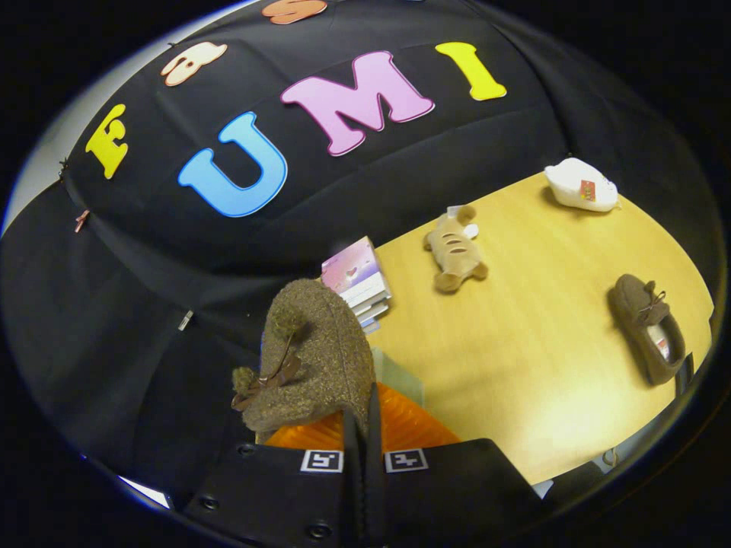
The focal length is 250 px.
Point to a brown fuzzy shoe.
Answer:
[312,358]

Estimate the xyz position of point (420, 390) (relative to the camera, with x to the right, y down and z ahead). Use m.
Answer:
(0.096, 0.228, 0.380)

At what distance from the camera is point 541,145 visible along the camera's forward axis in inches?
24.53

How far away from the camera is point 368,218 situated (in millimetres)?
791

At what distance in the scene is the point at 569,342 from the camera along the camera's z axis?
0.29m

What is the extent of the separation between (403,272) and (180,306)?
94.3cm

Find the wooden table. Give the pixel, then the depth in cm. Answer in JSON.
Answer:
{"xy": [541, 365], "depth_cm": 29.9}

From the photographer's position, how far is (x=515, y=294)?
423 millimetres

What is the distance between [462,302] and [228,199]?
74.2 centimetres

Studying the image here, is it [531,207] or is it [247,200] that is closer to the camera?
[531,207]

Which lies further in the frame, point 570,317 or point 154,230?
point 154,230

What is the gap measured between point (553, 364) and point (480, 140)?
738 mm

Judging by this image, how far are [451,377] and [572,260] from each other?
1.190ft

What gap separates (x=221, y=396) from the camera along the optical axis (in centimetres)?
78.2

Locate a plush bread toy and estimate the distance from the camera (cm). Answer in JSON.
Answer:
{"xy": [453, 255], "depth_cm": 50.6}

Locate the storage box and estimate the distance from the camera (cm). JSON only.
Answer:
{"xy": [402, 377], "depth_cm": 33.3}

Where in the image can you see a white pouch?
[580,185]

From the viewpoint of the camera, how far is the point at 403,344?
49.8 centimetres

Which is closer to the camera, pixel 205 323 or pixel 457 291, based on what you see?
pixel 457 291

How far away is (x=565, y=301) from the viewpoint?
34.2 cm

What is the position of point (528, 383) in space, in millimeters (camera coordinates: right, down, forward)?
(256, 192, 292)

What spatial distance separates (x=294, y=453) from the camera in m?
0.06
